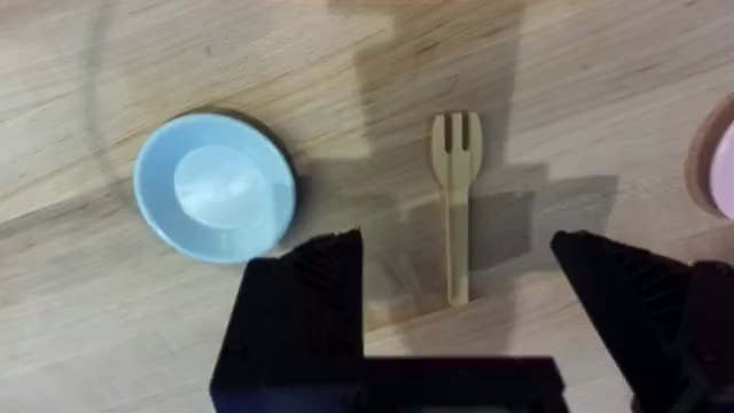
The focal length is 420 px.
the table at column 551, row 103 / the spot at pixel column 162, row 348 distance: 0.26m
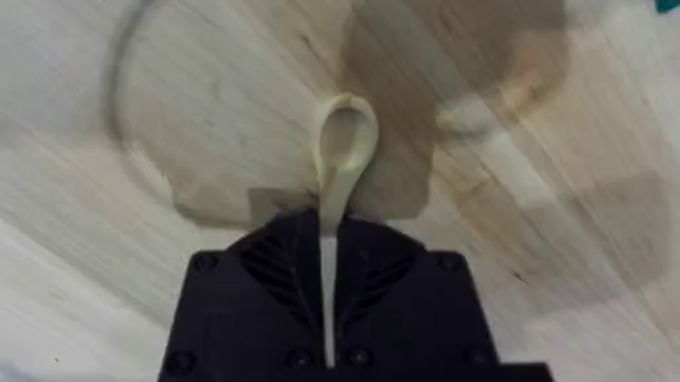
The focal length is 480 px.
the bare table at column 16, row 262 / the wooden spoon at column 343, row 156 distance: 0.16m
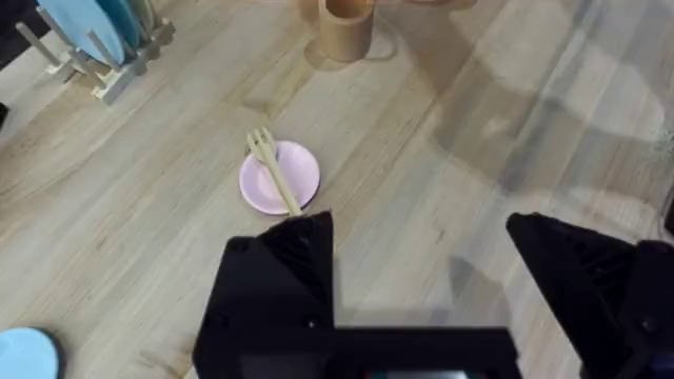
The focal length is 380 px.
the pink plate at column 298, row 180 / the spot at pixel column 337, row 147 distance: 0.06m
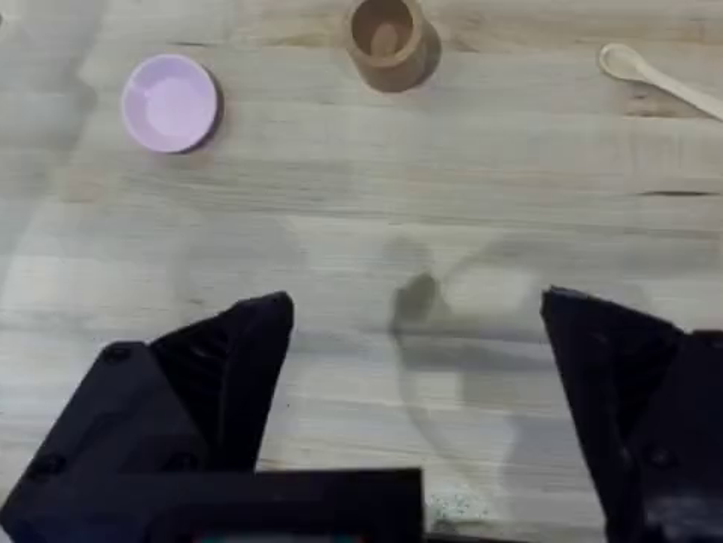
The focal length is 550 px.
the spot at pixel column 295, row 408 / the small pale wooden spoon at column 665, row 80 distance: 0.38m
